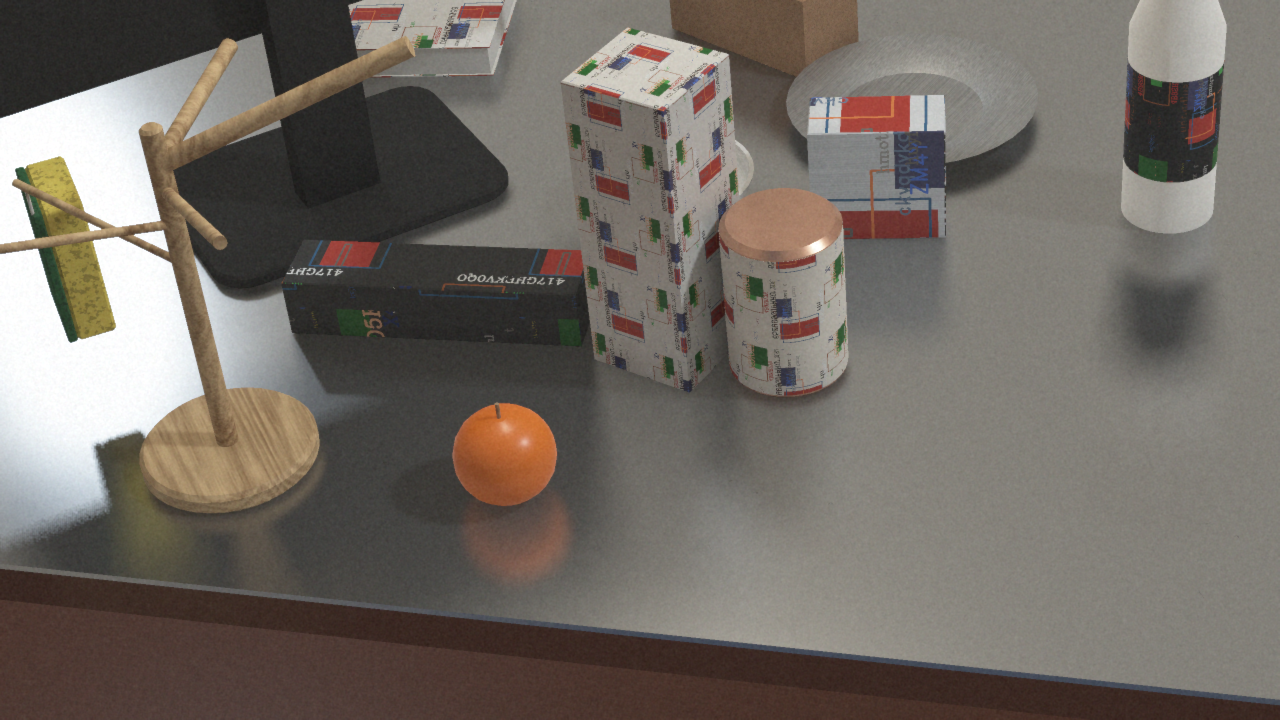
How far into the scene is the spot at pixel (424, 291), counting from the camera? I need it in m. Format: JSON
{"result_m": 1.51}
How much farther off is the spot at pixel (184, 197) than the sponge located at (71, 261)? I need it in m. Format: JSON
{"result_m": 0.23}
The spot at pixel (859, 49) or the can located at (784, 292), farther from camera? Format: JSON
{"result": "spot at pixel (859, 49)"}
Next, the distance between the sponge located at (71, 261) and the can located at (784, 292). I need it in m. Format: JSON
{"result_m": 0.43}
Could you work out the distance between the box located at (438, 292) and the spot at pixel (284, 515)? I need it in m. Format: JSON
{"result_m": 0.19}
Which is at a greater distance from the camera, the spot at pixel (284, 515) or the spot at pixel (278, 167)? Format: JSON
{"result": "spot at pixel (278, 167)"}
